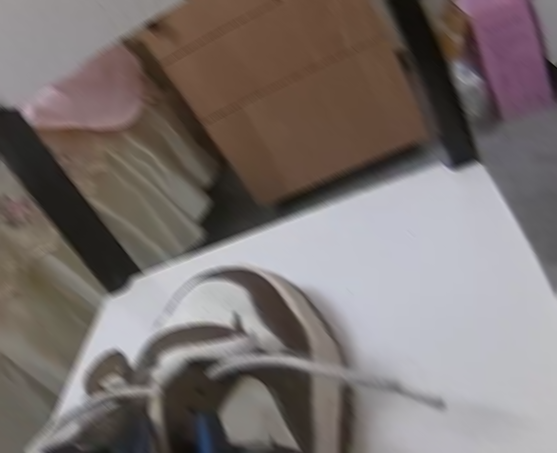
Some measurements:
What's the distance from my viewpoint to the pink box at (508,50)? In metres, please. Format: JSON {"estimate_m": 0.96}
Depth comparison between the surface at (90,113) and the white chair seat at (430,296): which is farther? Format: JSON {"estimate": "surface at (90,113)"}
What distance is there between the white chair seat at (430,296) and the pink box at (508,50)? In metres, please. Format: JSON {"estimate_m": 0.87}
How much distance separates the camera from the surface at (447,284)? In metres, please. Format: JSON {"estimate_m": 0.29}
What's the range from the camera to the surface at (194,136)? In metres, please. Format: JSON {"estimate_m": 1.18}
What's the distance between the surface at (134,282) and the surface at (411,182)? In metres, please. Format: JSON {"estimate_m": 0.26}
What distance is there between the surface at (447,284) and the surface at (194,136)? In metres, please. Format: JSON {"estimate_m": 0.96}
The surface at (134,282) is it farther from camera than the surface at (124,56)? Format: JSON {"estimate": false}
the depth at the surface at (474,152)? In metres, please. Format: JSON {"estimate_m": 0.36}
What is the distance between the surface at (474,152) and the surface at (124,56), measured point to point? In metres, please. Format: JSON {"estimate_m": 0.93}
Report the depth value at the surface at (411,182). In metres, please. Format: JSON {"estimate_m": 0.38}
